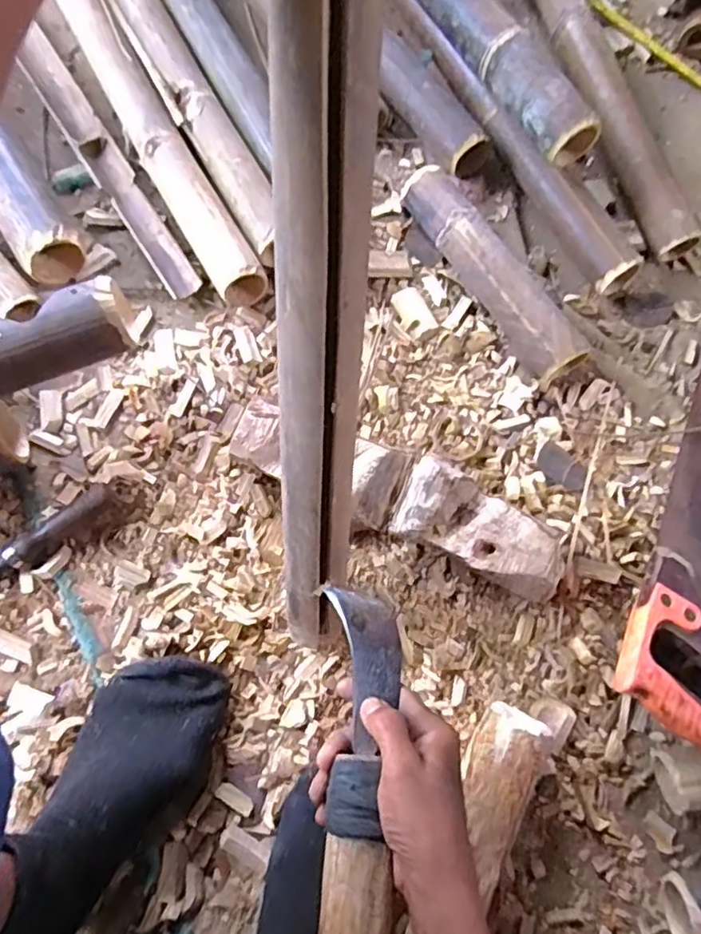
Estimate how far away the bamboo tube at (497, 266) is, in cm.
66.5
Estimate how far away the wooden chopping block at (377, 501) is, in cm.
58.4
